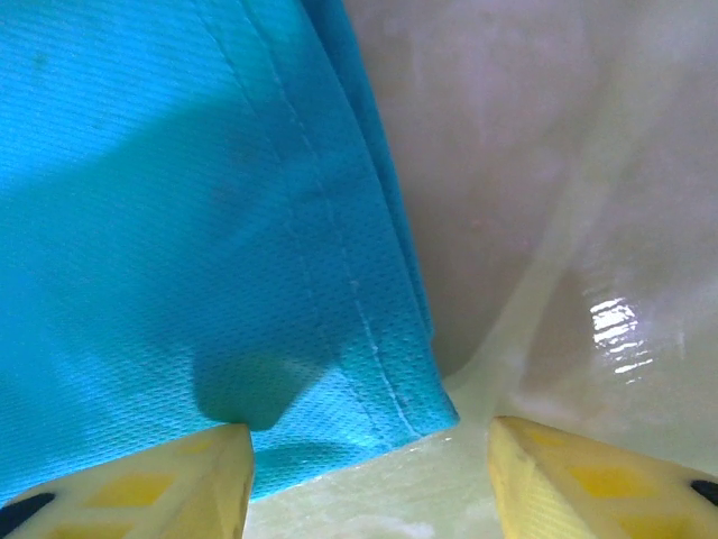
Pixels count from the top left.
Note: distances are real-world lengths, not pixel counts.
Q: Report the point-to-point distance between the spot at pixel (294,517) and the spot at pixel (522,392).
A: ~3 in
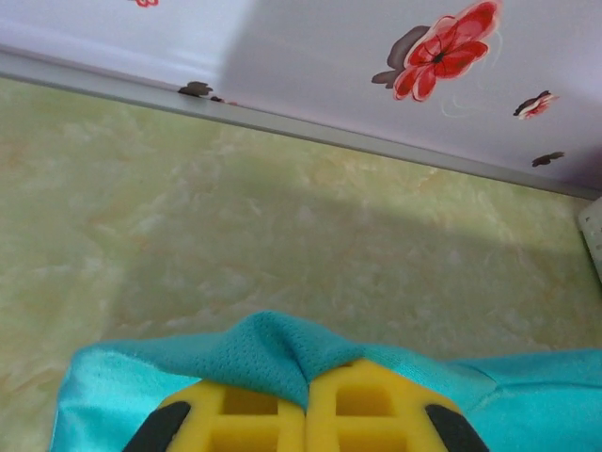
Q: Report the point-to-point distance between the spot at pixel (500,49) and the spot at pixel (338,221).
A: ~9 in
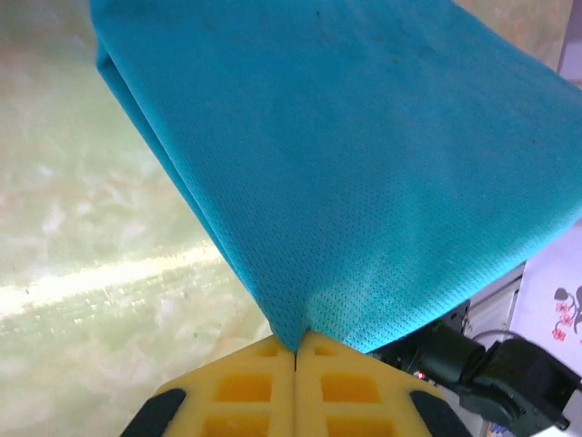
Q: Report the point-to-point distance between the spot at pixel (366,81) and the spot at pixel (148,64).
A: ~4 in
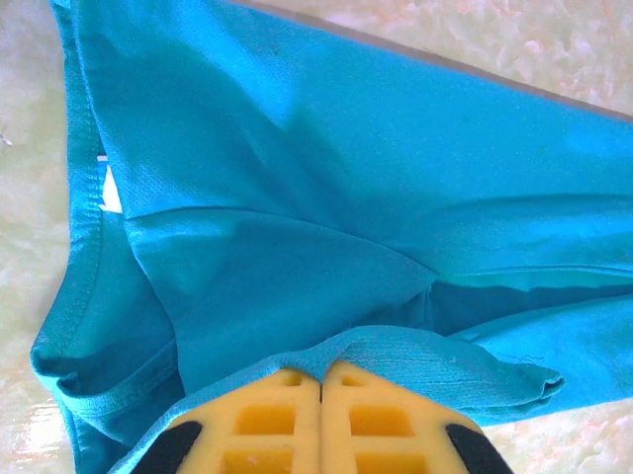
Q: Report the point-to-point distance between the spot at pixel (363,101) and the spot at pixel (108,124).
A: ~5 in
